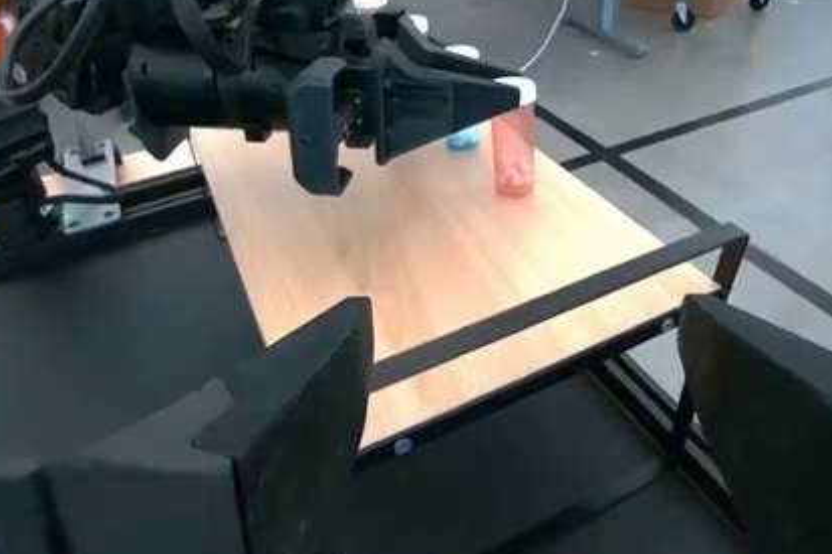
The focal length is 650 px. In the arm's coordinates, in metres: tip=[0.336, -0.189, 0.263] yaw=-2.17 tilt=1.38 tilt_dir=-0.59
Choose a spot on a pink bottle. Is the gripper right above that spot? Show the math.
Pink bottle: at (514, 123)
Where the gripper would land: below the picture
Offset right in the picture ≈ 0.012 m
Offset up in the picture ≈ 0.244 m
Picture right, in the arm's axes = (cos(yaw), sin(yaw)) = (cos(-2.17), sin(-2.17)) = (-0.564, -0.826)
Picture up, in the arm's axes = (-sin(yaw), cos(yaw)) = (0.826, -0.564)
Move = offset right · picture right + offset up · picture up = 0.012 · (-0.564, -0.826) + 0.244 · (0.826, -0.564) = (0.195, -0.148) m
Target = tip + move = (0.336, -0.189) + (0.195, -0.148) = (0.531, -0.337) m
Distance to move = √(0.195² + (-0.148)²) = 0.245 m
Lined up (within 0.02 m)? 0.245 ≥ 0.02, so no
